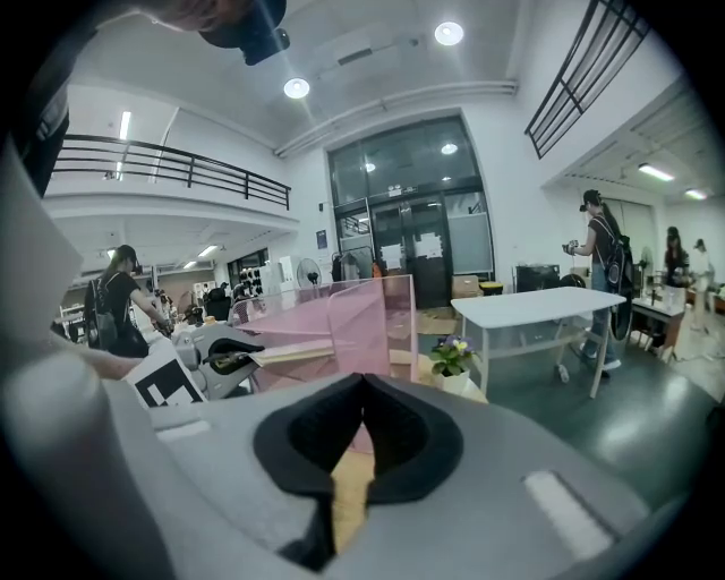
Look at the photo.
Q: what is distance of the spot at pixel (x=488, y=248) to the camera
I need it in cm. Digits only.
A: 290.8
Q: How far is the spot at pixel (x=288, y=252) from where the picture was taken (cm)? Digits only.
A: 426.5
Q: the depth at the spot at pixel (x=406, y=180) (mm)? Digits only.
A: 3247
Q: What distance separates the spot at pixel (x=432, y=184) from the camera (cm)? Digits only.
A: 304.5
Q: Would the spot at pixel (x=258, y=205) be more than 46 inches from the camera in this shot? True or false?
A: true
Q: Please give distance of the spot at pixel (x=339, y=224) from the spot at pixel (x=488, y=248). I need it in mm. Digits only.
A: 3311
